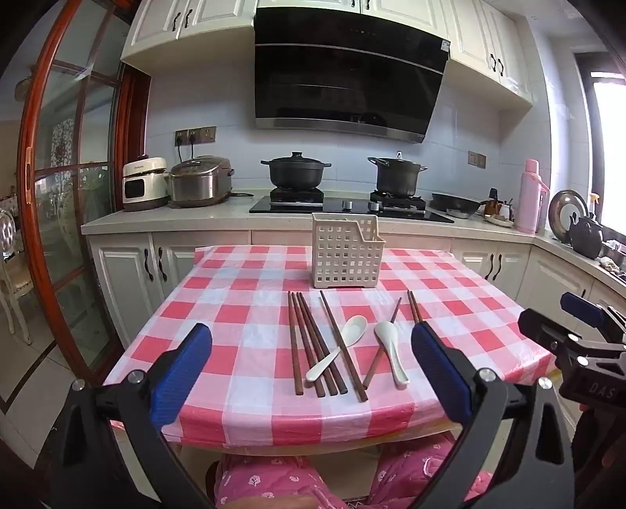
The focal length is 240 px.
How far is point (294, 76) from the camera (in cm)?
87.8
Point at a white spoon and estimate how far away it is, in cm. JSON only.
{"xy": [385, 331], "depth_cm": 35.5}
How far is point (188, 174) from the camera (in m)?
0.844
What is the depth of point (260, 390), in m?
0.259
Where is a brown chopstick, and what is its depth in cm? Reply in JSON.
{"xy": [355, 377], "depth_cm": 27.7}
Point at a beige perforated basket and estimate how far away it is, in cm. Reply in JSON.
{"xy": [348, 246], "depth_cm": 48.3}
